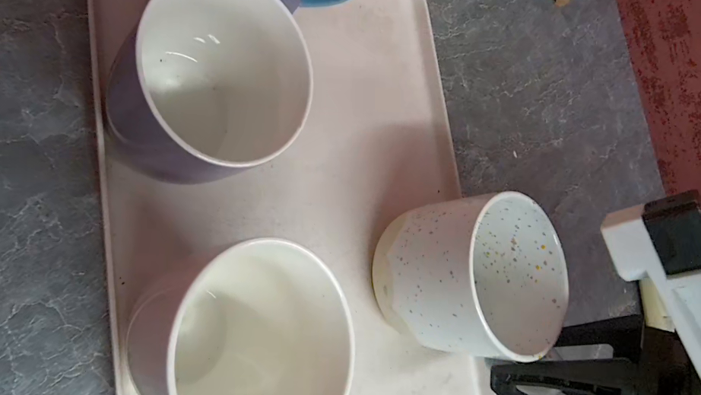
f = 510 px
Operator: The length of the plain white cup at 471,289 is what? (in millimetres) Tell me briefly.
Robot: About 121 mm.
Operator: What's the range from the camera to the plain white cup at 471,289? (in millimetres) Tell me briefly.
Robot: Depth: 285 mm.
